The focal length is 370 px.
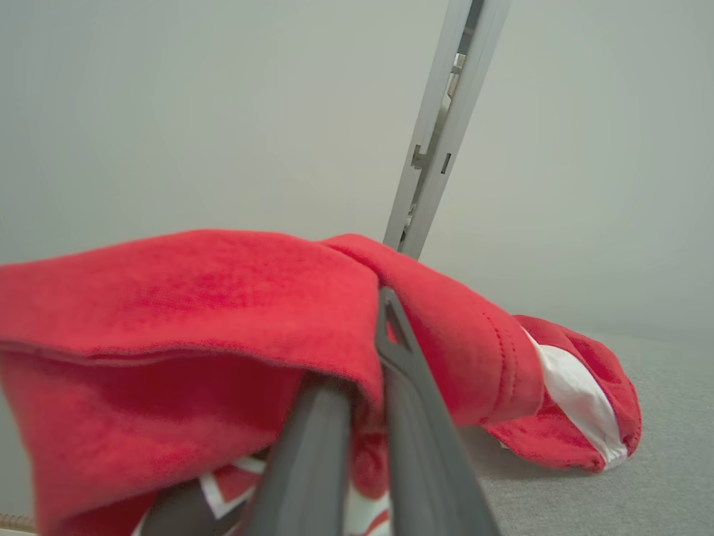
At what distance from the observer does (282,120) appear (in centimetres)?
56.1

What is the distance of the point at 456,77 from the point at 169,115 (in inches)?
17.47

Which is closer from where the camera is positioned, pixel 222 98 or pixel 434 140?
pixel 222 98

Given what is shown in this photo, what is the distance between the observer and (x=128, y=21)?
1.565 ft

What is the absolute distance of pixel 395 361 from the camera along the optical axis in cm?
7.9

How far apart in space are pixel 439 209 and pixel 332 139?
0.229 m

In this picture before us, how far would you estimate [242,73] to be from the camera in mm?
524

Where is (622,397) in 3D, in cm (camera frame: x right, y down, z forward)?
(20.1, 9.7, 27.0)

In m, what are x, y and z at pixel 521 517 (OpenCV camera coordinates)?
(0.115, 0.173, 0.249)

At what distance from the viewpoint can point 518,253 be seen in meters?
0.720

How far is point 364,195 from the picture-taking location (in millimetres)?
635

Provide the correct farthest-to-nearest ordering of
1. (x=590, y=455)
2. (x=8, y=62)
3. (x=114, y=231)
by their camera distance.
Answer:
(x=114, y=231)
(x=8, y=62)
(x=590, y=455)

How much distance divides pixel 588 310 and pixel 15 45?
1.120 m

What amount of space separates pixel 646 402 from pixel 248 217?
0.603 metres

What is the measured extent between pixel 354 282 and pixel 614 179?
749 millimetres

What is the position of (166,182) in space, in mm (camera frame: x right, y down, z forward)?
(-312, -141, 590)

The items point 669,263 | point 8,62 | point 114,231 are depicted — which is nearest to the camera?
point 8,62

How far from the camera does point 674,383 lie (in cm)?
41.7

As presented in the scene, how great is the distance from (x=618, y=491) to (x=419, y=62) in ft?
1.842

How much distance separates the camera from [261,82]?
0.532 m

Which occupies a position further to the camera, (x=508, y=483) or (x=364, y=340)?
(x=508, y=483)

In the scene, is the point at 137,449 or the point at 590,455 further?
the point at 590,455

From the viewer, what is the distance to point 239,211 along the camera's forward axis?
2.056 ft
